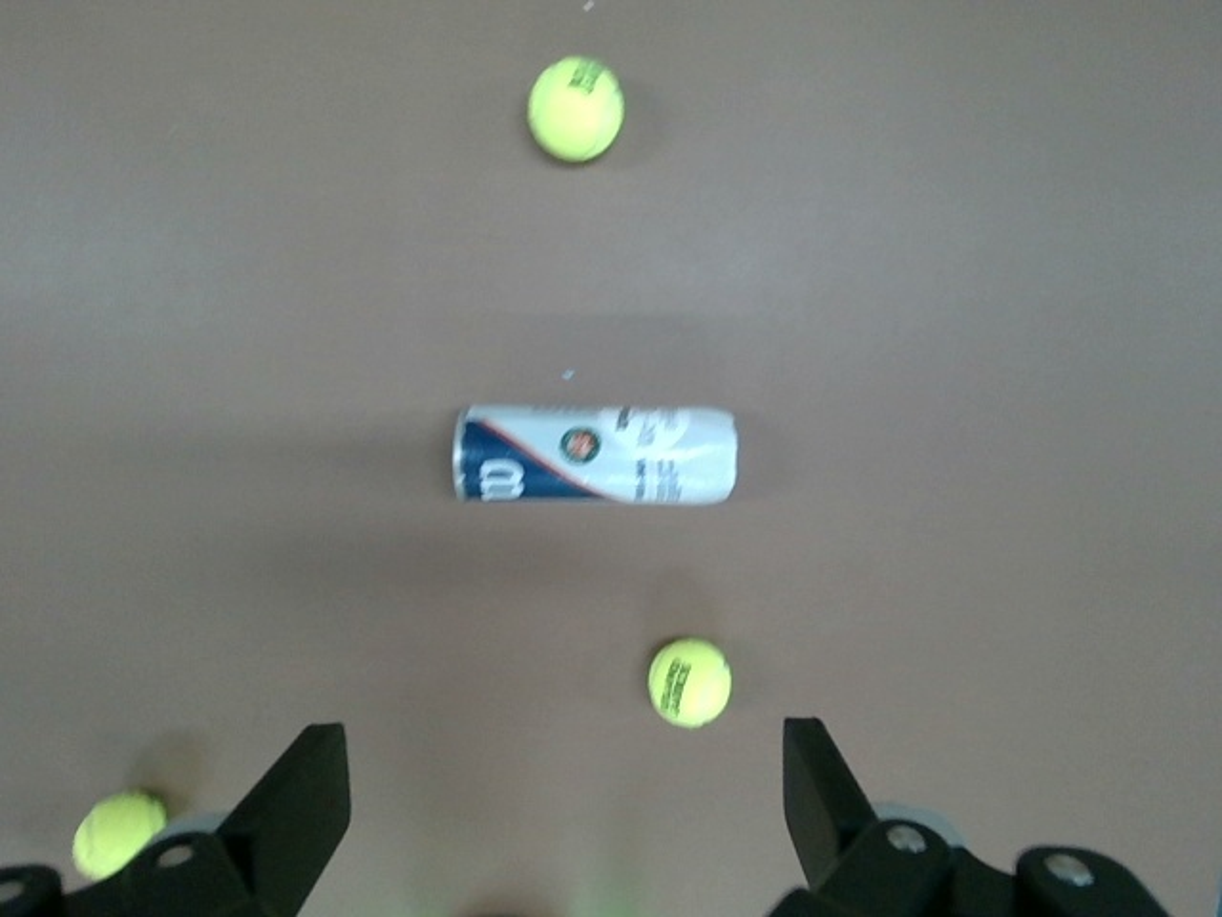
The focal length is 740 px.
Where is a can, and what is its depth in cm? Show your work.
Position in the image: (631, 453)
Endpoints: (453, 454), (736, 454)
Span in the image = 736 − 453 = 283 px
Physical span ≈ 21.0 cm
Depth = focal length × physical span / span in the image = 740 × 21.0 / 283 = 54.9 cm
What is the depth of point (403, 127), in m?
0.576
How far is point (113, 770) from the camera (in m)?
0.673
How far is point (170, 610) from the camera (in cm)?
64.6
